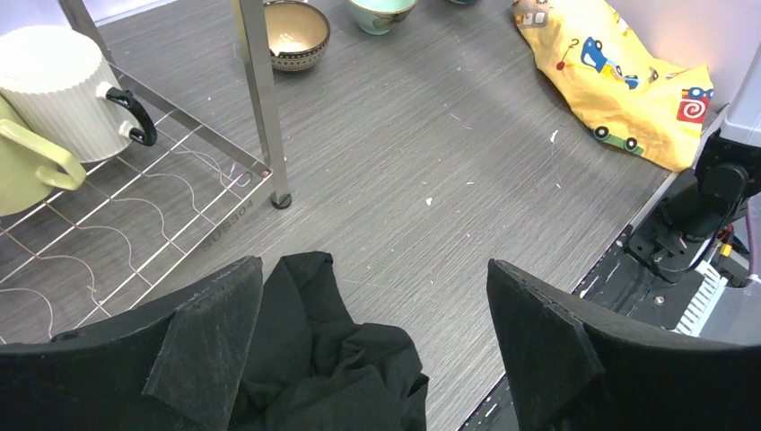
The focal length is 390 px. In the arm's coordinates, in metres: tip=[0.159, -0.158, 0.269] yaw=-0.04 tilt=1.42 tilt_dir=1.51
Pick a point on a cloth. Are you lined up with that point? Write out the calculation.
Cloth: pixel (334, 377)
Going straight down, the gripper lands at: (348, 359)
Error right in the image ~ -0.010 m
Error up in the image ~ -0.016 m
Image right, in the arm's axes = (cos(yaw), sin(yaw)) = (cos(-0.04), sin(-0.04)) = (0.999, -0.040)
Image up, in the arm's axes = (-sin(yaw), cos(yaw)) = (0.040, 0.999)
Move = error right * image right + error up * image up = -0.010 * (0.999, -0.040) + (-0.016) * (0.040, 0.999) = (-0.011, -0.016) m
New position = tip + move = (0.159, -0.158) + (-0.011, -0.016) = (0.148, -0.174) m
Distance to move = sqrt((-0.011)**2 + (-0.016)**2) = 0.019 m
Lined up (within 0.02 m)? 0.019 < 0.02, so yes
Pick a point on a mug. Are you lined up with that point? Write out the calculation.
Mug: pixel (59, 84)
Going straight down, the gripper lands at: (348, 359)
Error right in the image ~ -0.252 m
Error up in the image ~ 0.198 m
Image right, in the arm's axes = (cos(yaw), sin(yaw)) = (cos(-0.04), sin(-0.04)) = (0.999, -0.040)
Image up, in the arm's axes = (-sin(yaw), cos(yaw)) = (0.040, 0.999)
Move = error right * image right + error up * image up = -0.252 * (0.999, -0.040) + 0.198 * (0.040, 0.999) = (-0.244, 0.208) m
New position = tip + move = (0.159, -0.158) + (-0.244, 0.208) = (-0.085, 0.050) m
Distance to move = sqrt((-0.244)**2 + 0.208**2) = 0.321 m
Lined up (within 0.02 m)? 0.321 >= 0.02, so no
